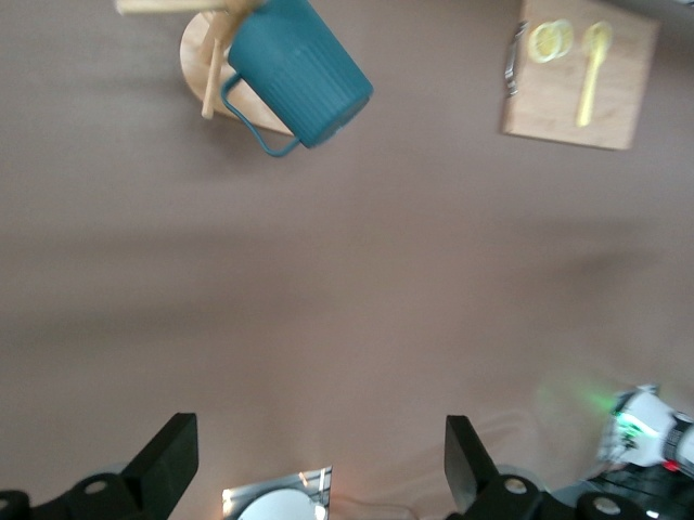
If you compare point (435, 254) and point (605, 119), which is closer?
point (435, 254)

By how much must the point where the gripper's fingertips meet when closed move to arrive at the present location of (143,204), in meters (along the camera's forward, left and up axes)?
(0.374, 0.256, 0.140)

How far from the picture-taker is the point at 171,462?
128 millimetres

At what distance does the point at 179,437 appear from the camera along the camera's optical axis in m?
0.133

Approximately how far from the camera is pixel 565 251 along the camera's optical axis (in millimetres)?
888

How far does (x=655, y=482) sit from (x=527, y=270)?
0.905 metres

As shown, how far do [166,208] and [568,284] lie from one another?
2.695 ft

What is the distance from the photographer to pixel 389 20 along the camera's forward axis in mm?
604

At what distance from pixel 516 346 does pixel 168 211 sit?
2.419 ft

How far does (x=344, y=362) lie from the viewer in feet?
2.404

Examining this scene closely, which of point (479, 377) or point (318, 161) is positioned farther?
point (479, 377)

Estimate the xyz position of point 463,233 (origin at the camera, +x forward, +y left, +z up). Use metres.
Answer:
(0.763, -0.205, 0.057)

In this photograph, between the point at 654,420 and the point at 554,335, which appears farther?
the point at 654,420

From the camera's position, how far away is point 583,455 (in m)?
1.140

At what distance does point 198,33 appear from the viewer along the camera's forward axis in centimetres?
50.7

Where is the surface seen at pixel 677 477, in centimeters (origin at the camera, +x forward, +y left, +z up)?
(121.7, -95.1, -62.0)

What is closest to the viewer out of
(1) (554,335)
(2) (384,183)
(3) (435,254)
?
(2) (384,183)

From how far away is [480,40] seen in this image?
0.671 metres

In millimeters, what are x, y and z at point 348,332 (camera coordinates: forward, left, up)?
(719, 3, -115)

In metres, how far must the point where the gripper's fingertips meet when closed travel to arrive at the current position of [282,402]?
0.575

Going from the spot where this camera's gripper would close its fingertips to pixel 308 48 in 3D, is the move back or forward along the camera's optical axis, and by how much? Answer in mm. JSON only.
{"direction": "forward", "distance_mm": 150}

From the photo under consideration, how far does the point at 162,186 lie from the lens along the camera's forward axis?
54.1 cm

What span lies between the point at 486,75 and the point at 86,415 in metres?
0.800

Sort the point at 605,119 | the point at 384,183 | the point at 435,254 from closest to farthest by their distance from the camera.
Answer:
1. the point at 384,183
2. the point at 435,254
3. the point at 605,119

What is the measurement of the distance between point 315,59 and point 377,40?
0.342 m

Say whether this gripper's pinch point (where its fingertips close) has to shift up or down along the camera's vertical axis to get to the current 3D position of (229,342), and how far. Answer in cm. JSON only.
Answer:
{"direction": "down", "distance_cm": 5.7}

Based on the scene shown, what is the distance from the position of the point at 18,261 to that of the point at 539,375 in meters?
0.989
